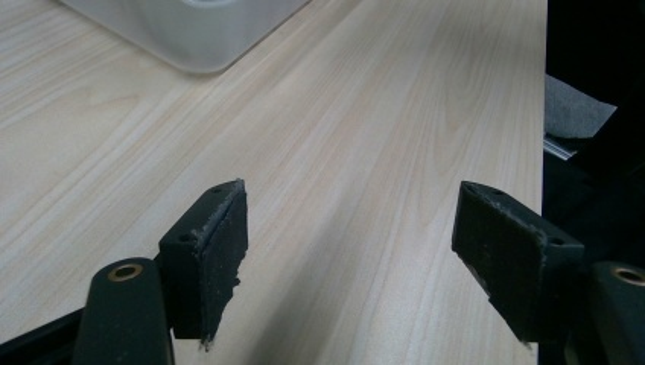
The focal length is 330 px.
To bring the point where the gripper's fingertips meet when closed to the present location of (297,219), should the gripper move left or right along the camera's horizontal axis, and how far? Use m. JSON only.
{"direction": "left", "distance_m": 0.022}

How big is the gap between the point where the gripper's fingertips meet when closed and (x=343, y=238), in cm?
5.2

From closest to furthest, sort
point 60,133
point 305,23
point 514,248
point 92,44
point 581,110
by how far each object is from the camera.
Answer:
point 514,248, point 60,133, point 92,44, point 305,23, point 581,110

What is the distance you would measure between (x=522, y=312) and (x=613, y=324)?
0.055ft

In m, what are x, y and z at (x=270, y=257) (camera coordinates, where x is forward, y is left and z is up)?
(0.148, 0.024, -0.034)

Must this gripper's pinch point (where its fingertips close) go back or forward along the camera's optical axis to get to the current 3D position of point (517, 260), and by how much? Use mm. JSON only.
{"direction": "back", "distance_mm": 46}

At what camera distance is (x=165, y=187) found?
0.153 metres

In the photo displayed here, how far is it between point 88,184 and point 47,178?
16 mm

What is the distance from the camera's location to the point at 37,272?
12.3 cm

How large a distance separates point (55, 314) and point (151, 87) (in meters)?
0.118

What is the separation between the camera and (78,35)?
7.35 inches

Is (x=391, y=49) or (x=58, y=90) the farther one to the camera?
(x=391, y=49)

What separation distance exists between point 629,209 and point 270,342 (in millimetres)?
382

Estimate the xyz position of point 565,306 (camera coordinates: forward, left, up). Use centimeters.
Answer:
(6.4, -4.7, -2.4)

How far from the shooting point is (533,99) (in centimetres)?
27.1

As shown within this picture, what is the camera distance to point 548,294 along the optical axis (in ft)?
0.207

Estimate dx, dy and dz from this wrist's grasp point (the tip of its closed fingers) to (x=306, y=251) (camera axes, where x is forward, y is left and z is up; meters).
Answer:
(0.040, 0.017, -0.025)

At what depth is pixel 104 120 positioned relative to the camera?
0.534 feet

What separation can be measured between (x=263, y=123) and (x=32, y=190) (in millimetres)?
108

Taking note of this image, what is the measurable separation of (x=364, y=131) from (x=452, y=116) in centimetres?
7.4

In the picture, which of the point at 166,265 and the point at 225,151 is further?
the point at 225,151

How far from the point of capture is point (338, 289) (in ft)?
0.485

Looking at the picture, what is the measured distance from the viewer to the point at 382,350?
0.139 m

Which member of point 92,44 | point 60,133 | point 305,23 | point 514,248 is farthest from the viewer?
point 305,23

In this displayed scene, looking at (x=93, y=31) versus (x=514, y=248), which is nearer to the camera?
(x=514, y=248)

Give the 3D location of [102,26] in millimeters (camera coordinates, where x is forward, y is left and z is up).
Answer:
(194, 131, 93)

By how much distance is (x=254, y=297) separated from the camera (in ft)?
0.452
